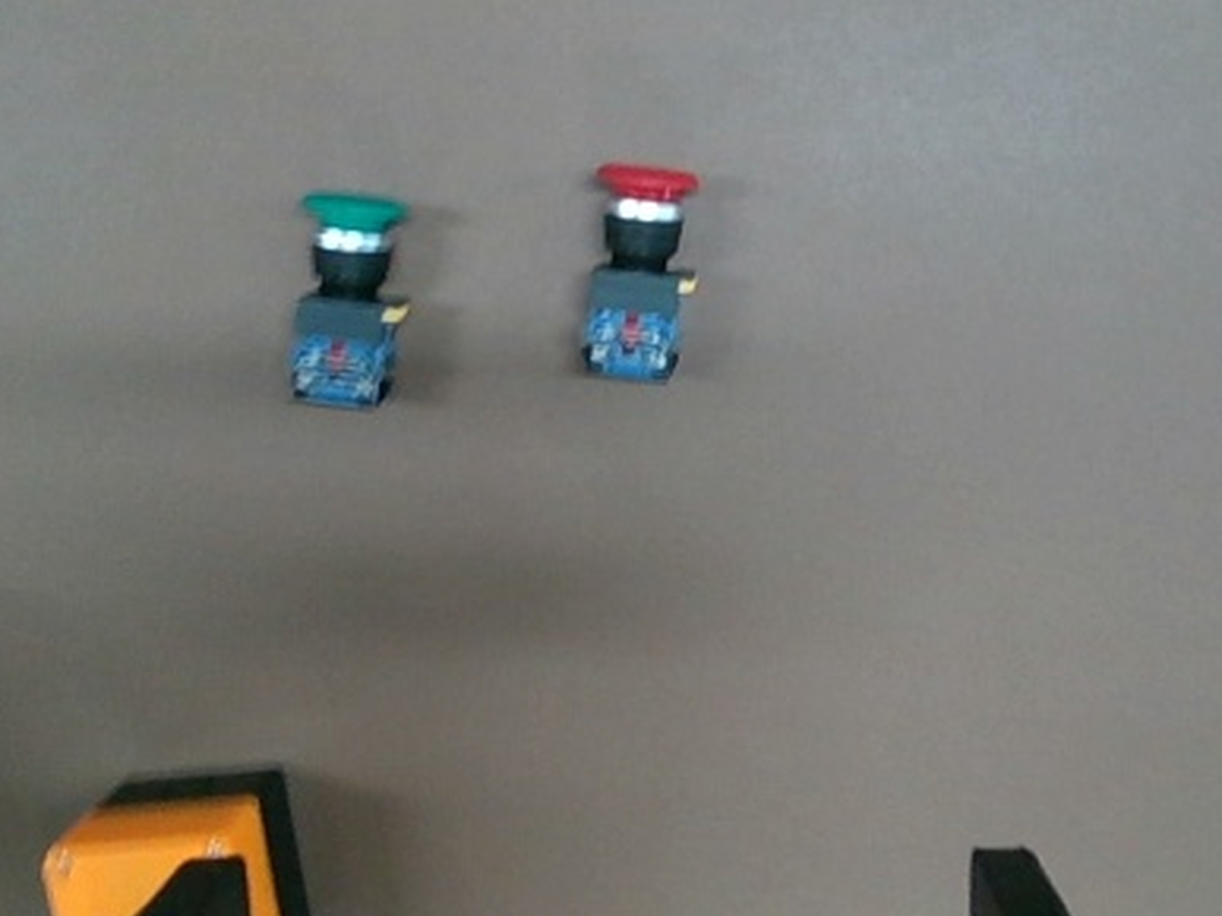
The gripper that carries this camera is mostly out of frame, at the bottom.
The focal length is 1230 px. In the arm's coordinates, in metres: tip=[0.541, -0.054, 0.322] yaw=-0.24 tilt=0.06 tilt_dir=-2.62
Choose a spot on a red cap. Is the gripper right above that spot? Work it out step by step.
Red cap: at (655, 184)
Going straight down, the gripper lands at: (694, 447)
Gap right in the image ≈ -0.012 m
Gap up in the image ≈ 0.102 m
Image right, in the arm's axes = (cos(yaw), sin(yaw)) = (cos(-0.24), sin(-0.24)) = (0.971, -0.238)
Image up, in the arm's axes = (-sin(yaw), cos(yaw)) = (0.238, 0.971)
Move = gap right * image right + gap up * image up = -0.012 * (0.971, -0.238) + 0.102 * (0.238, 0.971) = (0.013, 0.102) m
Goal = tip + move = (0.541, -0.054) + (0.013, 0.102) = (0.554, 0.048) m
Length of the move = sqrt(0.013^2 + 0.102^2) = 0.103 m
Lined up (within 0.02 m)? 0.103 >= 0.02, so no
